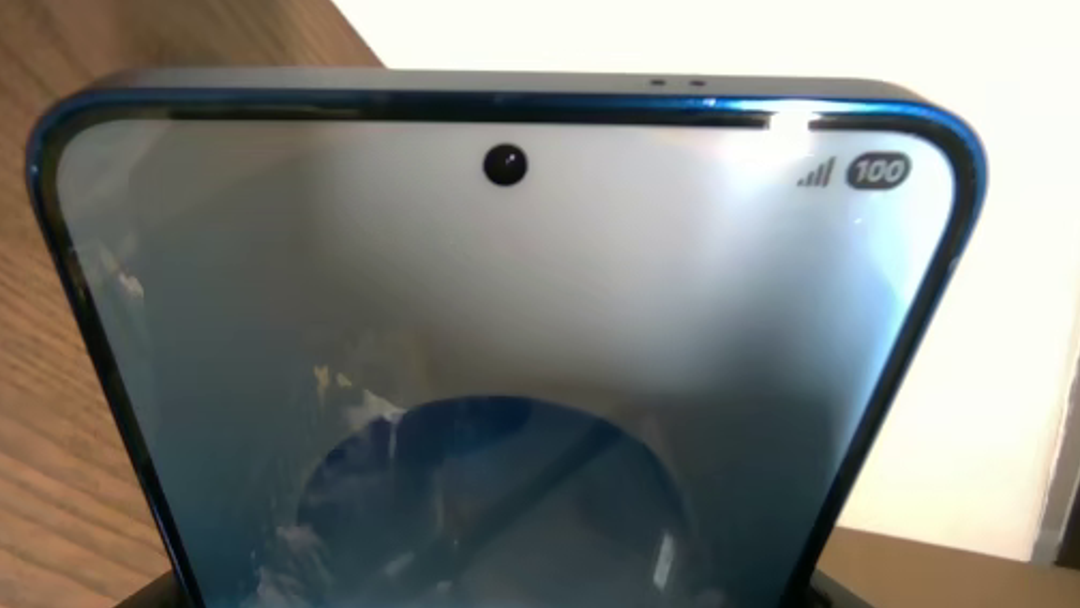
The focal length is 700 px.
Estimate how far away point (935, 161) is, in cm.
5.4
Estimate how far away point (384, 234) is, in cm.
6.0
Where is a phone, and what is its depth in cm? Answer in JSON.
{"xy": [502, 313], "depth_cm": 6.3}
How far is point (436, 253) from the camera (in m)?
0.060
